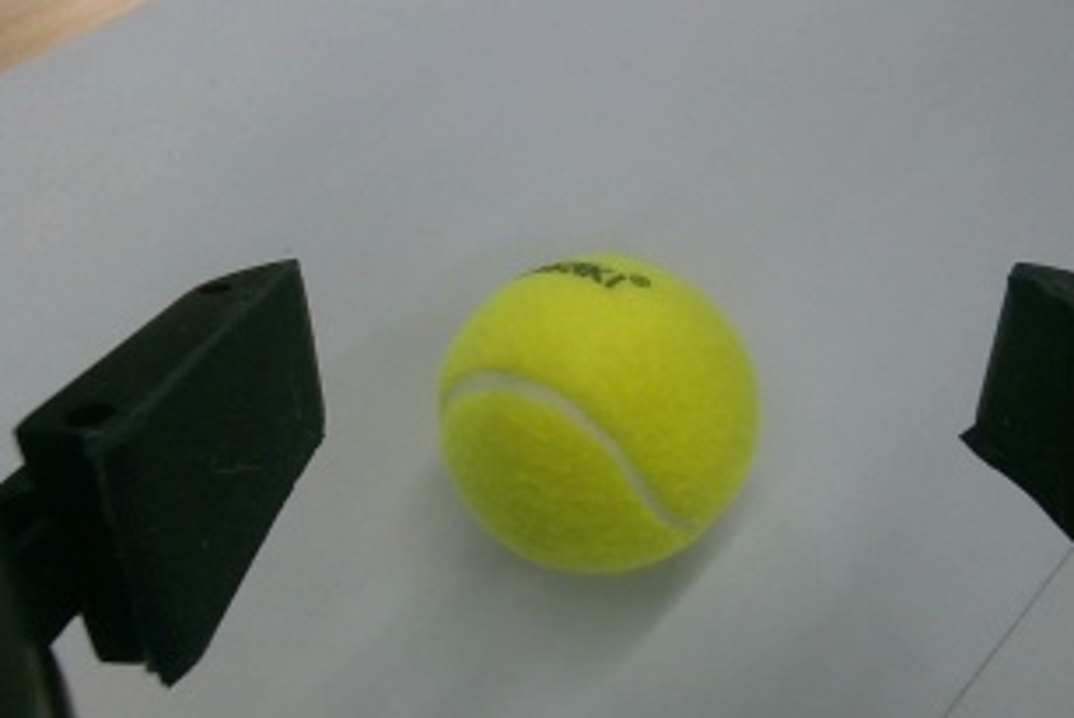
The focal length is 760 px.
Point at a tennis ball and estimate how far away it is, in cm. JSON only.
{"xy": [599, 383], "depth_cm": 13.2}
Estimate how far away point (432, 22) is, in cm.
23.8
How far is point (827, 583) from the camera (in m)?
0.183
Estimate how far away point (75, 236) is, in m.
0.199
